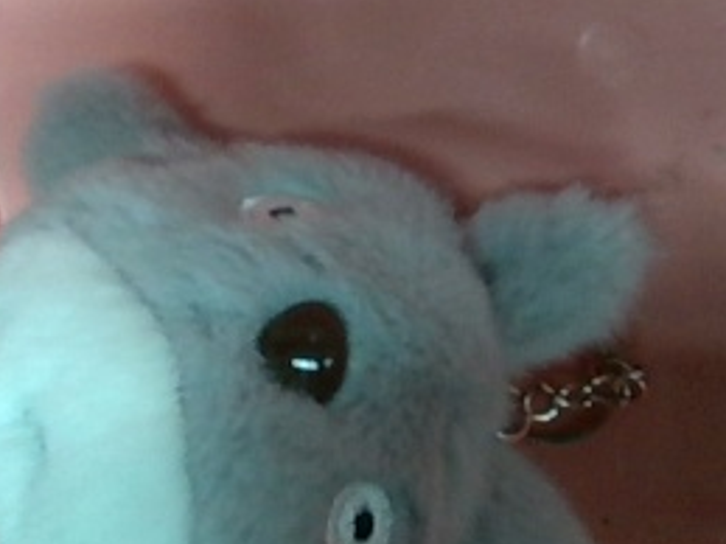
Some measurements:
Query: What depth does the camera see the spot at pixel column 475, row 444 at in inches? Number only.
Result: 5.4
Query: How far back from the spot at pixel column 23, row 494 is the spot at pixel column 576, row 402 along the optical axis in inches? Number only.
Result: 2.0
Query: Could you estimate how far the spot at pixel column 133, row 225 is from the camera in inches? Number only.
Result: 5.0
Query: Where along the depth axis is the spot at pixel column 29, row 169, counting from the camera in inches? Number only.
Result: 7.1
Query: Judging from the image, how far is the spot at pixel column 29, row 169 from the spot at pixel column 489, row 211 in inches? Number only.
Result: 3.1
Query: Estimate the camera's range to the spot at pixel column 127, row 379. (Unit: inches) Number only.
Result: 4.5
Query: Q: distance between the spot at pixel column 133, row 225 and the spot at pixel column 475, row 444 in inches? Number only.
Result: 2.0
